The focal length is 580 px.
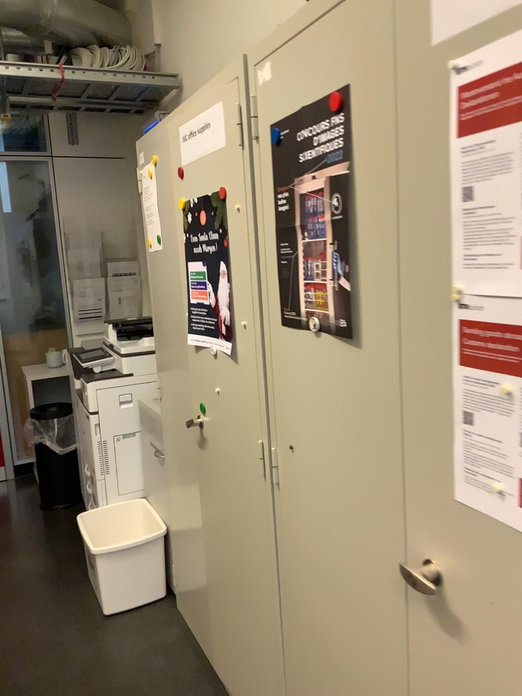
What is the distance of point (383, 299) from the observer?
927 mm

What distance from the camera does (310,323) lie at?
113 cm

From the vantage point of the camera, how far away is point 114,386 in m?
2.71

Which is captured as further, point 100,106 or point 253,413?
point 100,106

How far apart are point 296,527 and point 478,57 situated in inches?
39.3

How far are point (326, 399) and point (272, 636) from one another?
780 mm

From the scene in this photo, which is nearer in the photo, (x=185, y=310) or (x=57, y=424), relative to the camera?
(x=185, y=310)

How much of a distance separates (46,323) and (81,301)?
0.32 metres

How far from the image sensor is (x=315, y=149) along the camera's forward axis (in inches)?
41.0

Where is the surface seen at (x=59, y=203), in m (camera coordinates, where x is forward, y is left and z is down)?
(3.94, 1.36, -0.93)

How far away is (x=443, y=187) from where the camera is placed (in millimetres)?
771

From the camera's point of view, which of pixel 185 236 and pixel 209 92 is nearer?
pixel 209 92

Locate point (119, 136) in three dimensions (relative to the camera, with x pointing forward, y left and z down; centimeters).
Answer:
(417, 101, -147)

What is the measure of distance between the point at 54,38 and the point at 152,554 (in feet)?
8.83

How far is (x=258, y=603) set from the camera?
1.58 metres

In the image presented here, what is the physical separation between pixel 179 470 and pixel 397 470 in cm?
124

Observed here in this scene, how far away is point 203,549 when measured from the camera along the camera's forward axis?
6.36 feet

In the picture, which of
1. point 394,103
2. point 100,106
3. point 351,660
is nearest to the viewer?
point 394,103

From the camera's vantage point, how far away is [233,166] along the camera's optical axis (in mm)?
1372

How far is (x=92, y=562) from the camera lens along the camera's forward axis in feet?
7.97

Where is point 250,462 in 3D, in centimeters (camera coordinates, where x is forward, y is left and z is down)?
(150, 3, 32)

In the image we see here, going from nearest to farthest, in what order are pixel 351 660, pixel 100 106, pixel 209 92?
pixel 351 660 < pixel 209 92 < pixel 100 106

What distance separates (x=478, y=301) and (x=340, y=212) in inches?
14.1
